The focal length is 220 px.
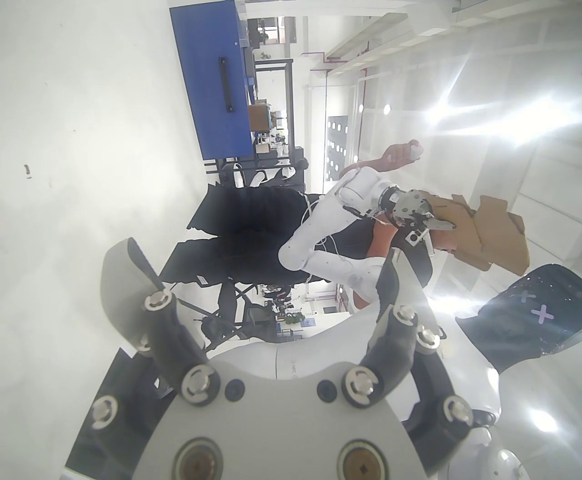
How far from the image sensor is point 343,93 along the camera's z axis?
7144mm

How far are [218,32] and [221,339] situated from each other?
1.98 meters

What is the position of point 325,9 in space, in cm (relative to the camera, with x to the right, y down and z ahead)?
(96.0, -514.8, 451.7)

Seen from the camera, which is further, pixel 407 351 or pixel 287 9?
pixel 287 9

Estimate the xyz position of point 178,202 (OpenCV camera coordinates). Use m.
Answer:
(-0.226, -0.082, 0.467)

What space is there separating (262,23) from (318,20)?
5.128 ft

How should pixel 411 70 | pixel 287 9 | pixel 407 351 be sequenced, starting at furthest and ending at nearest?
pixel 411 70 → pixel 287 9 → pixel 407 351

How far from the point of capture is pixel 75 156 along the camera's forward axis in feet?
0.70

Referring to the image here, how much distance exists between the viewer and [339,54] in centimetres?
658.6

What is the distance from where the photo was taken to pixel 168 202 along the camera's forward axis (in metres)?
0.42

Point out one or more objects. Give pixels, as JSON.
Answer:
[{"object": "carton", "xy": [492, 236]}]

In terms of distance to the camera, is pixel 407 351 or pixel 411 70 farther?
pixel 411 70

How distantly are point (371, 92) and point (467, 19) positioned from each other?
2.97 m

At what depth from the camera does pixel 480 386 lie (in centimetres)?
35.9

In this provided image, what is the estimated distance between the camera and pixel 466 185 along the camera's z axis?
472.0 cm

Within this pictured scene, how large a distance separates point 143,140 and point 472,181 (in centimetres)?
622.6

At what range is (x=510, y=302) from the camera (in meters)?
0.45

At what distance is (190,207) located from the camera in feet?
1.74
